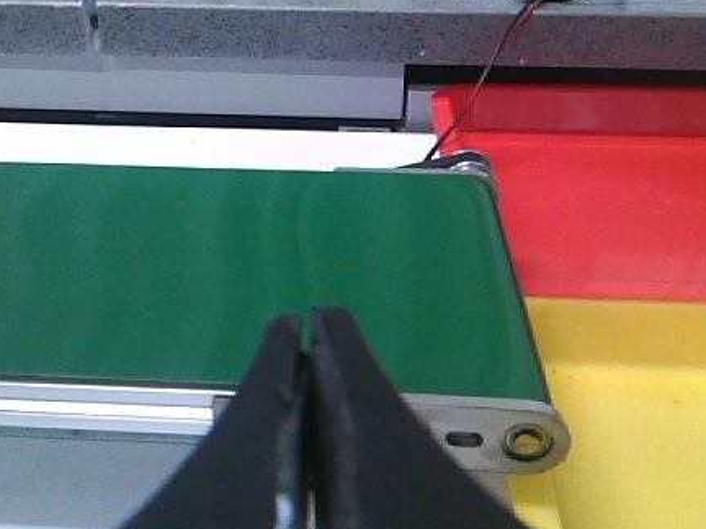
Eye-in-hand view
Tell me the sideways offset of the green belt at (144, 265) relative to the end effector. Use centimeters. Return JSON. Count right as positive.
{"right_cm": -6.8}
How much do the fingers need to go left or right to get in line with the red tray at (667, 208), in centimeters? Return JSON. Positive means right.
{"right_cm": 21.9}
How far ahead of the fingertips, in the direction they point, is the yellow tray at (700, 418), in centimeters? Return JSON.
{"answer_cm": 18.3}
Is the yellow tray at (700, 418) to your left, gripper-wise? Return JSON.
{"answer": false}
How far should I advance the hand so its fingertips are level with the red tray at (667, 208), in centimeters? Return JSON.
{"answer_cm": 35.8}
